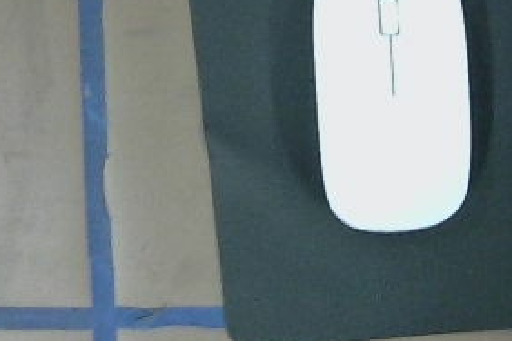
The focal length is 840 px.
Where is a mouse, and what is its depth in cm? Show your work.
Pixel: (393, 109)
Edge pixels: (317, 91), (467, 84)
Size in pixels = sqrt((467 - 317)^2 + (91 - 84)^2) = 150 px
Physical size ≈ 5.7 cm
Distance = focal length * physical size / size in pixels = 840 * 5.7 / 150 = 31.9 cm
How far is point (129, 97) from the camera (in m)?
0.342
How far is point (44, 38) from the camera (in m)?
0.339
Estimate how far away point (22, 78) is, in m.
0.340
